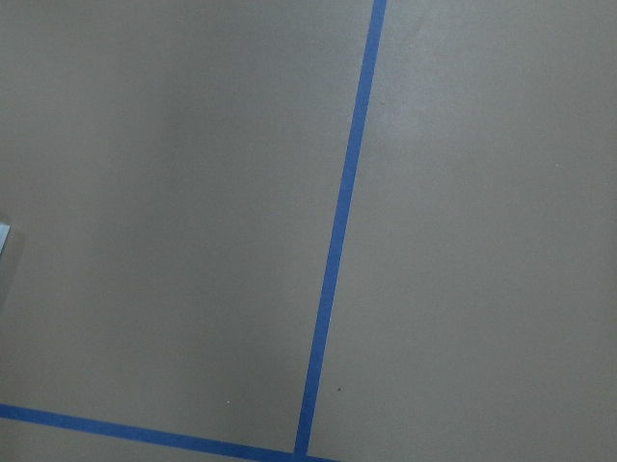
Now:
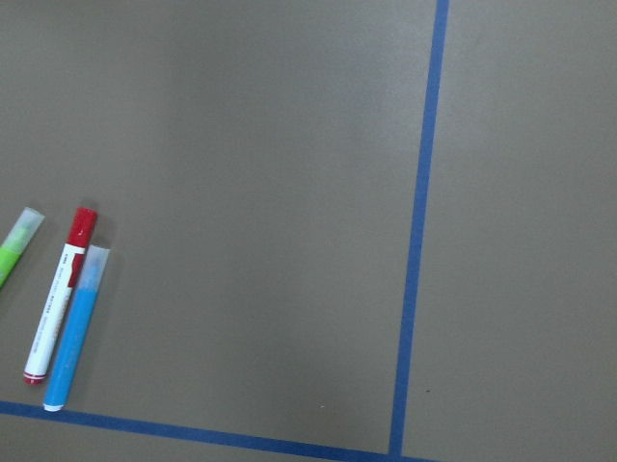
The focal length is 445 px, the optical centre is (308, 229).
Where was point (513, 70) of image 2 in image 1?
[451, 61]
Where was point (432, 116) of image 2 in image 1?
[364, 104]
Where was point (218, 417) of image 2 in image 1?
[117, 408]
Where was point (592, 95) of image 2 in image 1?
[530, 93]
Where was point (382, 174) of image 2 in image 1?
[308, 161]
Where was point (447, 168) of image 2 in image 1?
[376, 160]
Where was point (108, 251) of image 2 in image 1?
[8, 227]
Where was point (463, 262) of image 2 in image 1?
[385, 258]
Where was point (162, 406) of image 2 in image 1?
[58, 394]
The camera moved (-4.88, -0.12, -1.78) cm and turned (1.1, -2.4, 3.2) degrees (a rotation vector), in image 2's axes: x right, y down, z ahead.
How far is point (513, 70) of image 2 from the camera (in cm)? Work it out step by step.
In image 1: (451, 61)
Lens distortion: small
Corrected for the turn = (451, 61) rotated by (-1.1, 2.4, -3.2) degrees = (461, 60)
Disparity in x = 461 - 513 = -52 px
Pixels from centre = 461 - 308 = 153 px
Depth = (focal length * move right - pixels from centre * move ahead) / disparity = (445 * (-4.88) - 153 * (-1.78)) / (-52) = (-2171.6 - (-272.34)) / (-52) = -1899.26 / (-52) = 36.5 cm
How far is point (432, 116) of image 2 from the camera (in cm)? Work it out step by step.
In image 1: (364, 104)
Lens distortion: small
Corrected for the turn = (364, 104) rotated by (-1.1, 2.4, -3.2) degrees = (376, 109)
Disparity in x = 376 - 432 = -56 px
Pixels from centre = 376 - 308 = 68 px
Depth = (focal length * move right - pixels from centre * move ahead) / disparity = (445 * (-4.88) - 68 * (-1.78)) / (-56) = (-2171.6 - (-121.04)) / (-56) = -2050.56 / (-56) = 36.6 cm
